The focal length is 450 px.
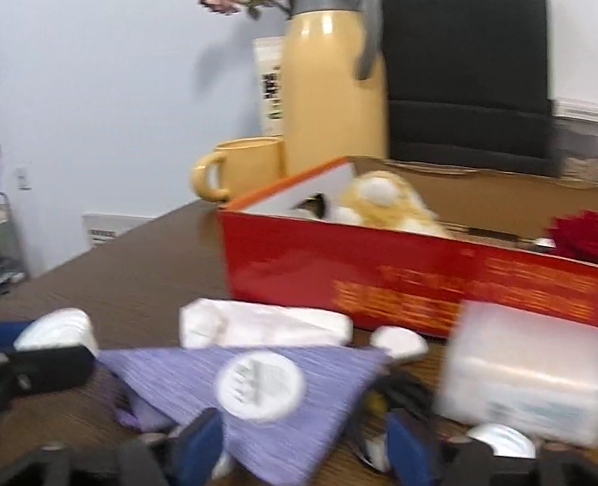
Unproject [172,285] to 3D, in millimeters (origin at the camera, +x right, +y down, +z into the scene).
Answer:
(-107, 34, 370)

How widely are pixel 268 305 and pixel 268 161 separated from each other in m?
0.323

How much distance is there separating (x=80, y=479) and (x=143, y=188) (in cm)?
112.2

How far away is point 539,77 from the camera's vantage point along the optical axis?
0.511 metres

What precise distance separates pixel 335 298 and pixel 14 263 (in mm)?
1790

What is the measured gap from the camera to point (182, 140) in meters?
1.004

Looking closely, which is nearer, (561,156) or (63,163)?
(561,156)

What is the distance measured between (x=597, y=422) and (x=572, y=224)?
0.470ft

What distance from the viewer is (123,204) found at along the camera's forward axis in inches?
46.49

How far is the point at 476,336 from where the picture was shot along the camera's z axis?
194mm

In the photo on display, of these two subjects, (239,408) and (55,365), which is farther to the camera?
(239,408)

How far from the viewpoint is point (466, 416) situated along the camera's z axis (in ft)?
0.595

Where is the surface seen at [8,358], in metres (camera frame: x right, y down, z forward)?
(-0.103, 0.037, 0.131)

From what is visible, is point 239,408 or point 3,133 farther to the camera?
point 3,133

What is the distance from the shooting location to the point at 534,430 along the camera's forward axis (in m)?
0.167

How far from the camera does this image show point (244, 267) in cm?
30.7

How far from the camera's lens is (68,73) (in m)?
1.128
